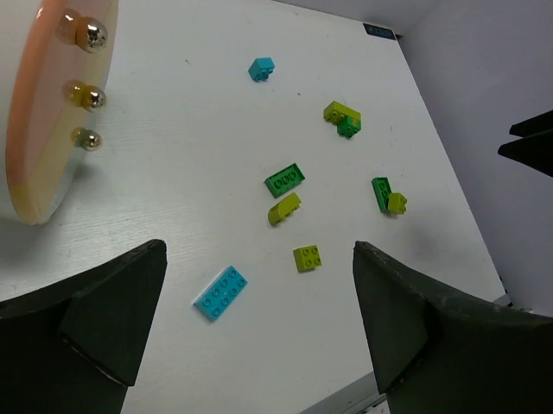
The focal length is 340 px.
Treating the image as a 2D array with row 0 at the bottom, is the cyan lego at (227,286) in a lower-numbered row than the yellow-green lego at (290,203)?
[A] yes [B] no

A

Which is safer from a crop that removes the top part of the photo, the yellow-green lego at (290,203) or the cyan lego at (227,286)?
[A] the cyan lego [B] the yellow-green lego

A

